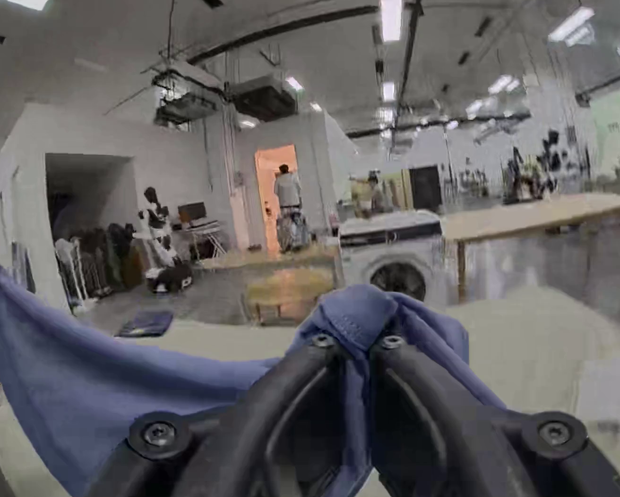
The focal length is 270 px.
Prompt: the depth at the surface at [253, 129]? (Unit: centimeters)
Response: Roughly 654.2 centimeters.

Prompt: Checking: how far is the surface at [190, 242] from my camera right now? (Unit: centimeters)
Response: Roughly 563.9 centimeters.

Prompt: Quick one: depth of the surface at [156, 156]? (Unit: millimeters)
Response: Roughly 5011 millimeters.

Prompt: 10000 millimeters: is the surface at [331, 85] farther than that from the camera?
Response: No.

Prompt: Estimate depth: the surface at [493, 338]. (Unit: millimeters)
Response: Roughly 684 millimeters.

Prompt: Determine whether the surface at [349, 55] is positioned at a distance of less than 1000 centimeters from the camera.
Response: Yes.

